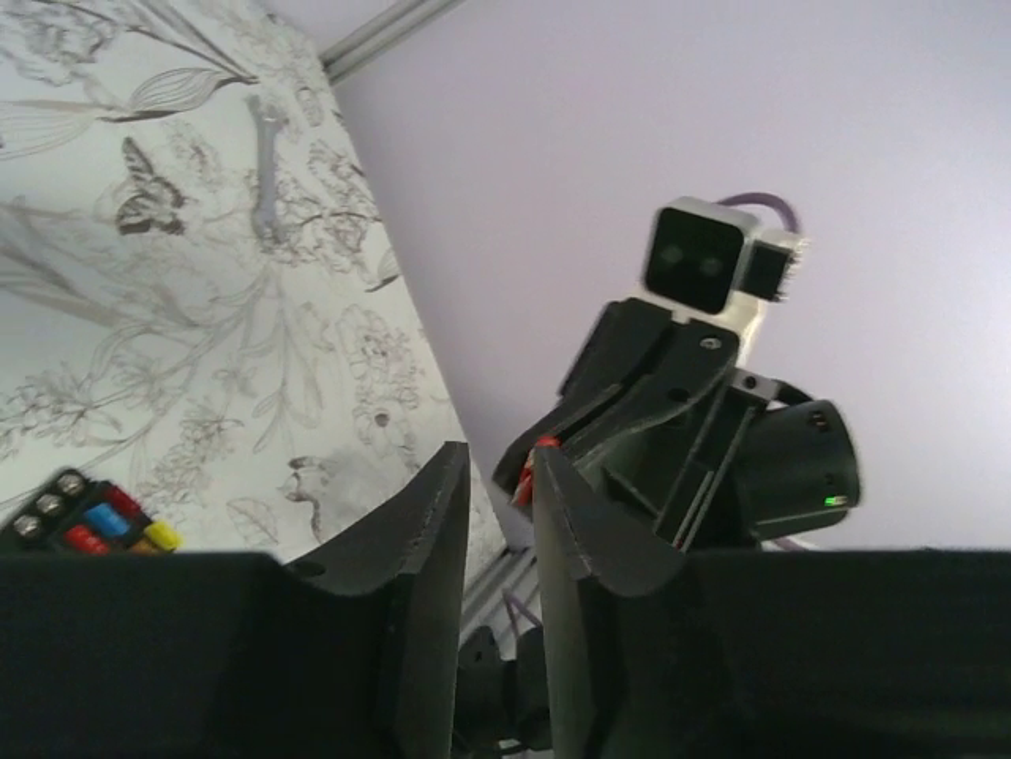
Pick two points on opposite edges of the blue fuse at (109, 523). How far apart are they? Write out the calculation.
Actual size ≈ 2.0 cm
Edge pixels: (93, 507), (121, 535)
Apparent size = √((121 − 93)² + (535 − 507)²) = 40 px
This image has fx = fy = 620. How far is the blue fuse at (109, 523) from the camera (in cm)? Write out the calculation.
Depth = focal length × actual size / apparent size = 620 × 2.0 / 40 = 31.0 cm
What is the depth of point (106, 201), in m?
0.42
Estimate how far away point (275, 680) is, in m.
0.03
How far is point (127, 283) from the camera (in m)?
0.41
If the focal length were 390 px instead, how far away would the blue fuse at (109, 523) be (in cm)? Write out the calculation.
Depth = focal length × actual size / apparent size = 390 × 2.0 / 40 = 19.5 cm
